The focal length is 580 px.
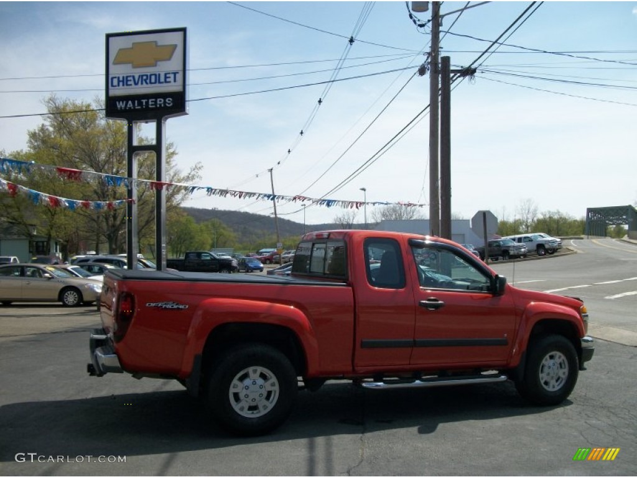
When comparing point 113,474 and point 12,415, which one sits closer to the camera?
point 113,474

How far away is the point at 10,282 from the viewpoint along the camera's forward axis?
1861 cm

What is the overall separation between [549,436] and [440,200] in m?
11.5

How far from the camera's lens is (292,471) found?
457cm

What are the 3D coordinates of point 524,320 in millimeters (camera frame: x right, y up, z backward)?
(2286, -914, -6457)

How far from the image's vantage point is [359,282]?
584 centimetres

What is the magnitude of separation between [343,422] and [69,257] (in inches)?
1860

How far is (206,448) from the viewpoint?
5078 mm

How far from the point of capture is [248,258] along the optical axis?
49.5 metres

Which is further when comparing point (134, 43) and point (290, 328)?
point (134, 43)

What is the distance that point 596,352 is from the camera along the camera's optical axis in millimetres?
10062

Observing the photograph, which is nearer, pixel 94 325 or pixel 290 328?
pixel 290 328

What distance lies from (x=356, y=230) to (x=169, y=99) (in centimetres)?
1461

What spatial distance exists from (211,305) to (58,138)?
34627mm

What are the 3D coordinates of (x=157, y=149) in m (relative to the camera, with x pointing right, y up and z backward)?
(-5.48, 3.01, -19.78)

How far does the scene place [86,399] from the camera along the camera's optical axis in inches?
265

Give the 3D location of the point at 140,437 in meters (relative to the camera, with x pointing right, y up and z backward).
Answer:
(-1.64, -1.84, -5.38)

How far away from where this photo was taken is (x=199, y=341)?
5188mm

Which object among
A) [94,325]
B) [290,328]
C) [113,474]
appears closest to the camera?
[113,474]

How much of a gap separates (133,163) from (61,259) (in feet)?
83.1

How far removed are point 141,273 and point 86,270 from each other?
1867cm

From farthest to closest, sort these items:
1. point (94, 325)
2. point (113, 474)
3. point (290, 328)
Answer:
point (94, 325)
point (290, 328)
point (113, 474)

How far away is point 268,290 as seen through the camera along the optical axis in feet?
17.9
